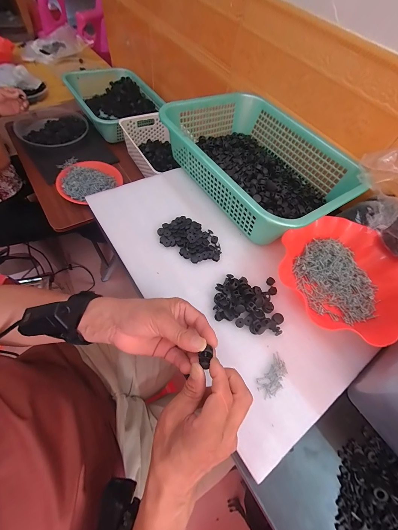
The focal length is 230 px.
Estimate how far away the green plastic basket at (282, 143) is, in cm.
49.3
